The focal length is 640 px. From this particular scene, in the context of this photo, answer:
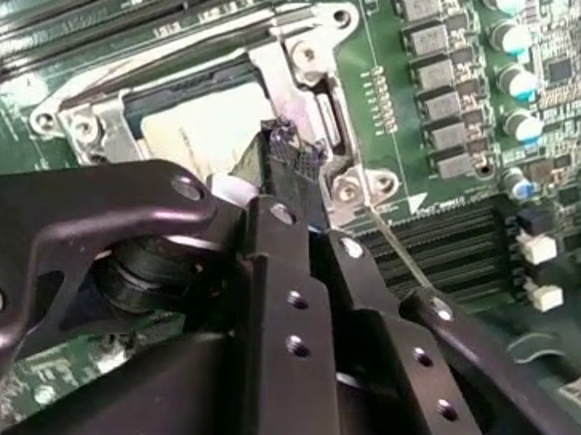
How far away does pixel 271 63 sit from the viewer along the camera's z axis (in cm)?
17.9

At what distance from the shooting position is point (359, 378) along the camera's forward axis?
102 millimetres

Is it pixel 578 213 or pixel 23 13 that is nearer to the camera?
pixel 23 13

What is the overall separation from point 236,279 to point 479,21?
0.12 meters

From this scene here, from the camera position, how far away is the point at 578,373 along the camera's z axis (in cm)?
20.9

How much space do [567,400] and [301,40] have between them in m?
0.14

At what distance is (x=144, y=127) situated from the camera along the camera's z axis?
0.18m

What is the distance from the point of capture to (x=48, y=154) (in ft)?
0.64

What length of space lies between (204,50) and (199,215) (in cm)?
8.6

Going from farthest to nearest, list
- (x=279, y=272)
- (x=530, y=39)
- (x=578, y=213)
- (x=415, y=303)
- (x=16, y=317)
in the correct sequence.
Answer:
(x=578, y=213)
(x=530, y=39)
(x=415, y=303)
(x=279, y=272)
(x=16, y=317)

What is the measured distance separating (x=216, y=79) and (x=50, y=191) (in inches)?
3.92

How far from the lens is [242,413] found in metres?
0.07

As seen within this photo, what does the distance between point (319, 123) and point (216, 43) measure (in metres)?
0.04

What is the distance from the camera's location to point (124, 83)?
0.601 feet

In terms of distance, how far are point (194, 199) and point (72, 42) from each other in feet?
0.29

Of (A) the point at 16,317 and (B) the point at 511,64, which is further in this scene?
(B) the point at 511,64

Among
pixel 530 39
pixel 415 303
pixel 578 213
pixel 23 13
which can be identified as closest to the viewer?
pixel 415 303

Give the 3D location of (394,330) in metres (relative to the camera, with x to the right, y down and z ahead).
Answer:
(0.016, 0.018, 0.104)

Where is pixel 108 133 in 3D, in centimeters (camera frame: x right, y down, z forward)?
(-5.5, -2.5, 18.6)

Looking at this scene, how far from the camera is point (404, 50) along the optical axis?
189 millimetres

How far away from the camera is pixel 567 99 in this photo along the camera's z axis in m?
0.20

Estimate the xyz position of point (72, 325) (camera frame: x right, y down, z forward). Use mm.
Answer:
(-36, 18, 102)

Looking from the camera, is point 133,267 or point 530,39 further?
point 530,39
